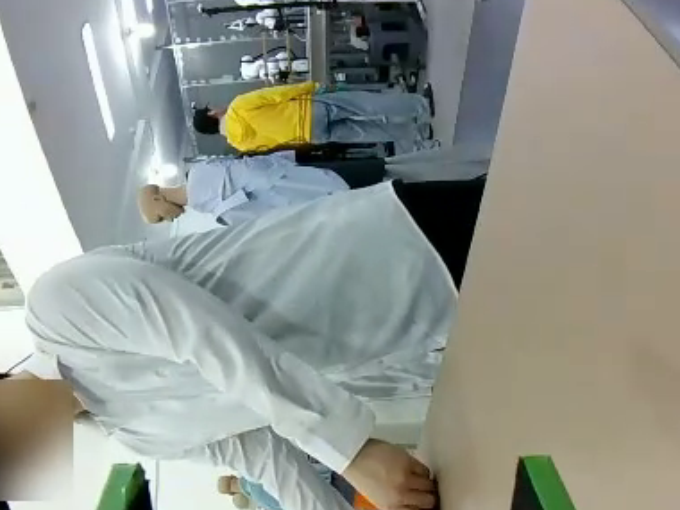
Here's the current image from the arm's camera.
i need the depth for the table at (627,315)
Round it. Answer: Approximately 0.3 meters.
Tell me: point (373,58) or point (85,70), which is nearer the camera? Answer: Point (85,70) is closer to the camera.
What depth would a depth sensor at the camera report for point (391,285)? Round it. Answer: That's 0.9 meters.
